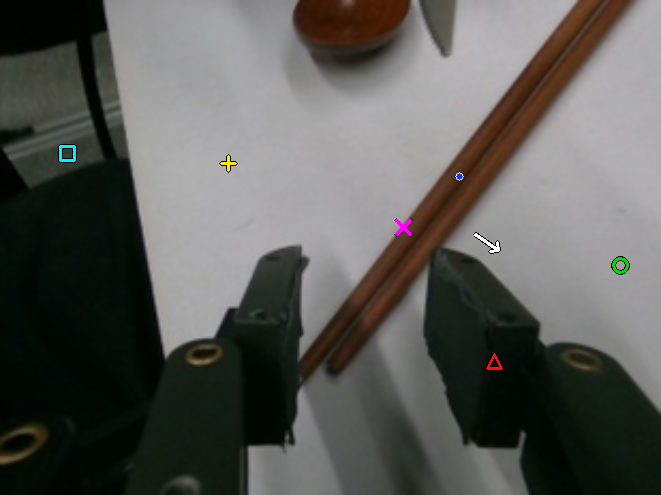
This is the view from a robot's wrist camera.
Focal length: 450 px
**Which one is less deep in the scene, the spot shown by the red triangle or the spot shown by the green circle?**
The nearer one is the spot shown by the red triangle.

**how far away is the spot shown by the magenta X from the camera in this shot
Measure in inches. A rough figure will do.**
I'd say 5 inches.

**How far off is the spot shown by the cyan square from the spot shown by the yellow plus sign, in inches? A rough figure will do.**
Straight line: 53 inches.

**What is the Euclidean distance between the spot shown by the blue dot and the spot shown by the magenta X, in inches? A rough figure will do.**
roughly 1 inch

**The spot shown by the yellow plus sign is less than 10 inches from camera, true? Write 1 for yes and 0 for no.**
1

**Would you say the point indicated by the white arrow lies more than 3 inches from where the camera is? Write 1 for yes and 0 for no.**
1

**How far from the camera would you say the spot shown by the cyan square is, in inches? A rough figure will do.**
It's 49 inches away.

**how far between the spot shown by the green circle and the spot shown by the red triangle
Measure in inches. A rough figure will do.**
Roughly 3 inches.

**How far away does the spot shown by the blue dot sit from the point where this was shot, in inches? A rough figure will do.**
I'd say 5 inches.

